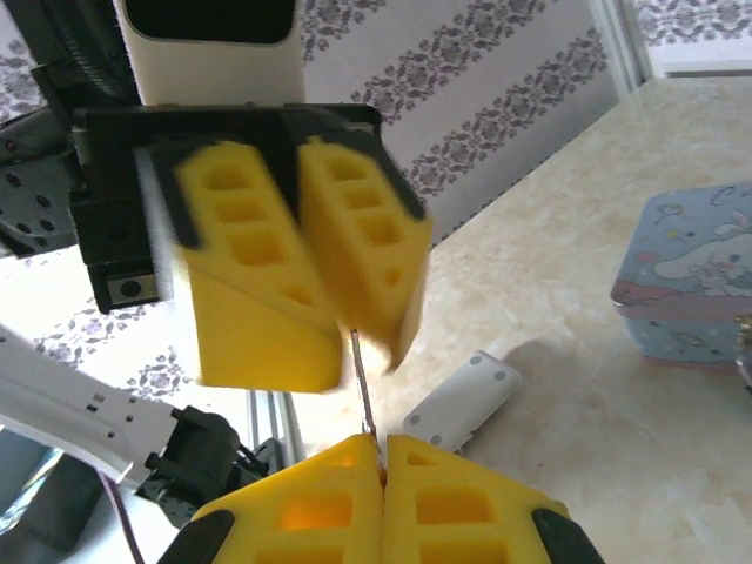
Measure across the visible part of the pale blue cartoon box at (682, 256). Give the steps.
True span ~ 14.2 cm
Opposite edges: (682, 190), (682, 364)
Span in the image = 364 - 190 = 174 px
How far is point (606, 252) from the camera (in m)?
0.486
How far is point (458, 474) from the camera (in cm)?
7.4
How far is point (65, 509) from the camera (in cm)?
63.5
